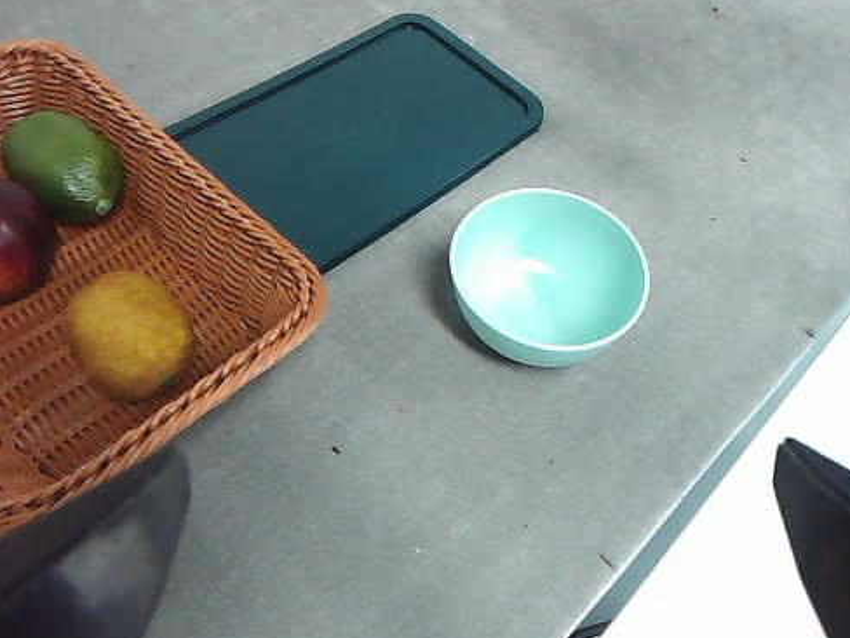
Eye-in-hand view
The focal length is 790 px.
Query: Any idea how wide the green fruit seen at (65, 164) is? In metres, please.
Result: Looks like 0.051 metres.
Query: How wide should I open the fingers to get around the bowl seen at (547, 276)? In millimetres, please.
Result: About 118 millimetres.
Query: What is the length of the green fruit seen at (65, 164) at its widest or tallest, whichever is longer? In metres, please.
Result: 0.074 metres or so.
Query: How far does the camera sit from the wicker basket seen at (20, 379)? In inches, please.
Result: I'd estimate 16.8 inches.
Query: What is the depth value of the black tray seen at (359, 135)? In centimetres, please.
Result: Close to 58.0 centimetres.
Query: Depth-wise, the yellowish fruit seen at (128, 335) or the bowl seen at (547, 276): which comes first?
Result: The yellowish fruit is closer.
